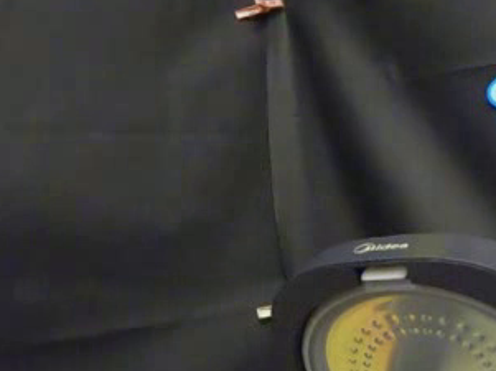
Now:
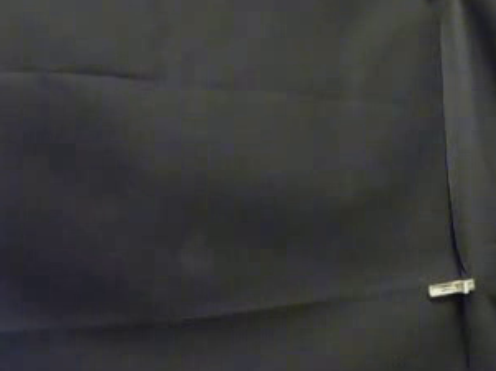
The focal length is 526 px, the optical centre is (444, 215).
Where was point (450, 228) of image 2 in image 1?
[277, 251]
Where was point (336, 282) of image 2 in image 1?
[162, 307]
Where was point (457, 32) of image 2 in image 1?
[283, 59]
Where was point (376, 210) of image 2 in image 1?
[197, 237]
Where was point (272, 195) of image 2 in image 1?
[96, 229]
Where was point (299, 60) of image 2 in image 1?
[120, 98]
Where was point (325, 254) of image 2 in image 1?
[148, 282]
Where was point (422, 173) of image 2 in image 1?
[245, 199]
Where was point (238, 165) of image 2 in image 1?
[64, 203]
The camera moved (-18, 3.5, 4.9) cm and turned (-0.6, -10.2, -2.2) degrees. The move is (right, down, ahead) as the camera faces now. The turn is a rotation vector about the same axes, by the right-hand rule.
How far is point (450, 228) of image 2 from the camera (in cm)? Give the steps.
Same point in image 1: (277, 251)
Lens distortion: too large to triangulate
Estimated depth ≈ 109.7 cm
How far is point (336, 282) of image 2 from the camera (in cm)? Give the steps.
Same point in image 1: (162, 307)
Lens distortion: too large to triangulate
Estimated depth ≈ 88.7 cm
